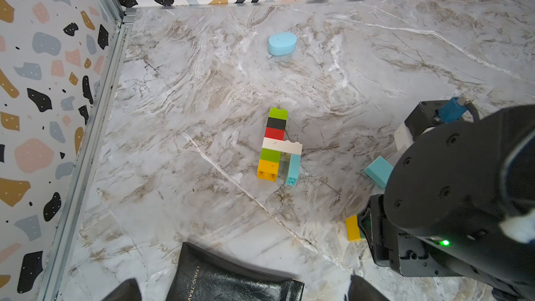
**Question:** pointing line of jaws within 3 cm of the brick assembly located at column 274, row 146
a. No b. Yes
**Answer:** a

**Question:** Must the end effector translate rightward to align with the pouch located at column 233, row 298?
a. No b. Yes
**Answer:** a

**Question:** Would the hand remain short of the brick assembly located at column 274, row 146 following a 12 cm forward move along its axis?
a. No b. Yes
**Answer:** b

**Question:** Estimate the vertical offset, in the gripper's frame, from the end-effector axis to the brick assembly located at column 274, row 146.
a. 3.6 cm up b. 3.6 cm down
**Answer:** b

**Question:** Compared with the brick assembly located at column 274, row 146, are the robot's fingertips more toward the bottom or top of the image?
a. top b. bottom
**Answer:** b

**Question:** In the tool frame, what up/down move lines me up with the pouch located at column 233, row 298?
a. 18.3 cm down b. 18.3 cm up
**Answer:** a

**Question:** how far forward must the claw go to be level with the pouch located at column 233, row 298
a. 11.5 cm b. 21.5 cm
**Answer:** a

